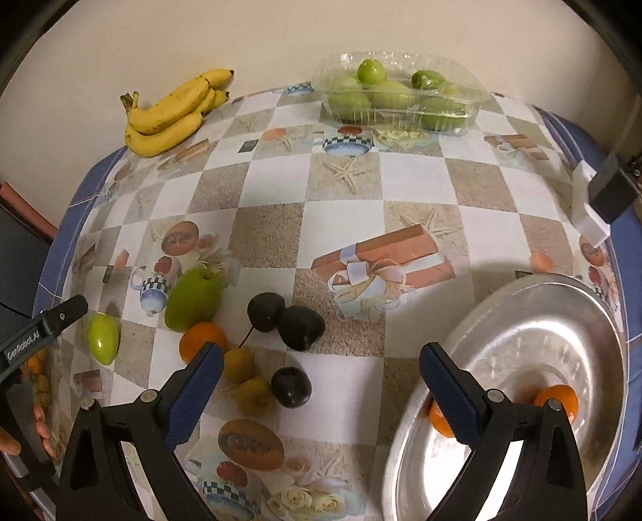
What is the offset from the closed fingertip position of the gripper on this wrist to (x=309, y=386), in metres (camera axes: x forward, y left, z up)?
(0.013, 0.008, -0.033)

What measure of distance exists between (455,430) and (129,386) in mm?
267

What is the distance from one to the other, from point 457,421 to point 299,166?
232 mm

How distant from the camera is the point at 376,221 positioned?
18.6 centimetres

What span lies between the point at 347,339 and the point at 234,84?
0.426 meters

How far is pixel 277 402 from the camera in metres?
0.152

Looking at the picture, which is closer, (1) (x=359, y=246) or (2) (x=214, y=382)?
(2) (x=214, y=382)

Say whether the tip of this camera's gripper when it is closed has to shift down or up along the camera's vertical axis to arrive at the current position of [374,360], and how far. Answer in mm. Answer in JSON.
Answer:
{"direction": "down", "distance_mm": 19}

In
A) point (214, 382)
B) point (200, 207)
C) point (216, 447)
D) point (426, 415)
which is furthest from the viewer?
point (200, 207)

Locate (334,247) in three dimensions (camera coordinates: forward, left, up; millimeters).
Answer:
(185, -11, 21)

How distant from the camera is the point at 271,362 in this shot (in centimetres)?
16.3

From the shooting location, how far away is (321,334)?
152 mm

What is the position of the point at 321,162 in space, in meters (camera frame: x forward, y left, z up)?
(0.219, -0.001, 0.109)

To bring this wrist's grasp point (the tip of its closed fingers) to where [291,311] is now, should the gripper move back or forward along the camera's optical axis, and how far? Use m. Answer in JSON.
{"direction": "forward", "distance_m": 0.023}

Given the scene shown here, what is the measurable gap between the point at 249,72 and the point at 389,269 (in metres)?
0.381

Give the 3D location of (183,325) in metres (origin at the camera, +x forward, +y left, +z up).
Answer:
(0.160, 0.101, -0.037)

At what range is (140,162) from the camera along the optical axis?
0.318 metres

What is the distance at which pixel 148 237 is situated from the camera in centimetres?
23.4

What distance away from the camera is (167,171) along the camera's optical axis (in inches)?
10.82

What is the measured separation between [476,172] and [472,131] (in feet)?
0.245

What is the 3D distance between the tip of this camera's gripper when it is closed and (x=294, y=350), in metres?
0.042

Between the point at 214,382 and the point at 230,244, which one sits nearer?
the point at 214,382

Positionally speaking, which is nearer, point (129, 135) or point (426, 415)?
point (426, 415)

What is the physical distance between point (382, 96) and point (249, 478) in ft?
1.147

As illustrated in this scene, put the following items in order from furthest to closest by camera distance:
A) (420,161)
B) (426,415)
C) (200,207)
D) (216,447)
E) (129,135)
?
(129,135)
(200,207)
(420,161)
(216,447)
(426,415)

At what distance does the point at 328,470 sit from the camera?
12.7 cm

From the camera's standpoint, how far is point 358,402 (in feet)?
0.469
